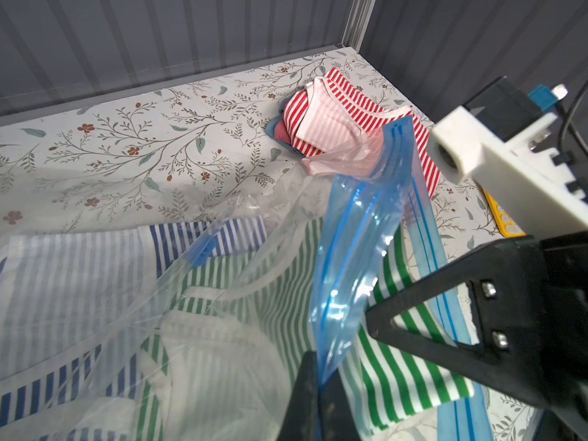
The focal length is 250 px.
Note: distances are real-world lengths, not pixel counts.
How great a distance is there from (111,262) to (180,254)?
0.071 m

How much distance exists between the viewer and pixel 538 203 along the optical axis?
109 mm

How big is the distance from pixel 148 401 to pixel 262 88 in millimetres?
486

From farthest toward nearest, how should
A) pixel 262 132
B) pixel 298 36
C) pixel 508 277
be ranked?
1. pixel 298 36
2. pixel 262 132
3. pixel 508 277

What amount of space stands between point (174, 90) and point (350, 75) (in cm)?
38.1

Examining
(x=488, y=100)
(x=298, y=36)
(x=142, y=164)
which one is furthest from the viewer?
(x=298, y=36)

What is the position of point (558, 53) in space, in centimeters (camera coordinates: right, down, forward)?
(45.0, -26.6, 38.7)

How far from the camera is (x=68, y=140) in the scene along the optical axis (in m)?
0.384

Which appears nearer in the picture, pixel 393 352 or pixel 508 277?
pixel 508 277

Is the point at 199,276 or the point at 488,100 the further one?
the point at 199,276

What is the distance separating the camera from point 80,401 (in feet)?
0.815

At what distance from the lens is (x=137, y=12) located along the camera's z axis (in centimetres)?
40.6

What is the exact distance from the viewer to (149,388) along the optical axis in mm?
254

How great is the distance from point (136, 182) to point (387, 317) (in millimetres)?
369

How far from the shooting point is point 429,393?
0.402 feet

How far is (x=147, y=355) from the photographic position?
26.6cm

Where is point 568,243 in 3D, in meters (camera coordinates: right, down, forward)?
(0.110, 0.009, 0.091)

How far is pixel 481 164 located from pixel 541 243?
4.5 cm

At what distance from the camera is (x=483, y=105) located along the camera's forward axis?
12.3 cm

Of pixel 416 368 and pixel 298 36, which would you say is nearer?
pixel 416 368

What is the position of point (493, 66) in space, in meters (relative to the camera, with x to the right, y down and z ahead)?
(0.397, -0.286, 0.466)

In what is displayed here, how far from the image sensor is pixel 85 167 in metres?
0.368

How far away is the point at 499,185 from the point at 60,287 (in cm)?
39.3
